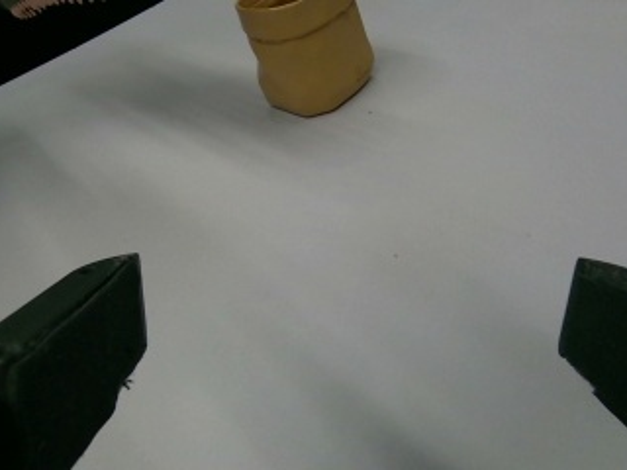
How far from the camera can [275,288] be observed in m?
0.209

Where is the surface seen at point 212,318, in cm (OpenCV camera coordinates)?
(-4.9, 4.0, 20.5)

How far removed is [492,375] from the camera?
6.23 inches

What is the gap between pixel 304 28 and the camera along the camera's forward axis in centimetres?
25.6

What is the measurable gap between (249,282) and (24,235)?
0.183 m

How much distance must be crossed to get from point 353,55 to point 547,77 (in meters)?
0.125

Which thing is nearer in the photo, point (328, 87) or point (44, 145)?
point (328, 87)

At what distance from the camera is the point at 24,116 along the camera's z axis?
1.403ft

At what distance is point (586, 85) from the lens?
0.847 feet

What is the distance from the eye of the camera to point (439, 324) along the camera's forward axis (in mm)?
177

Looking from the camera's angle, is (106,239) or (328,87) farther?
(328,87)

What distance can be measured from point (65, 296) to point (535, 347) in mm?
158

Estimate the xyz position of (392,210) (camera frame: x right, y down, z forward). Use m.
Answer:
(0.042, -0.013, 0.226)

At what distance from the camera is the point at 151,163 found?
0.311 m

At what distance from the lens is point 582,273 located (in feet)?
0.272

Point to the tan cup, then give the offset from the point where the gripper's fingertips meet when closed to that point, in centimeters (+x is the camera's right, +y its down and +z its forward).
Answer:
(306, 51), offset (-1.2, -12.1, 15.4)

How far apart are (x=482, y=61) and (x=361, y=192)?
0.148 meters

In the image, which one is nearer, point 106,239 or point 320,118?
point 106,239
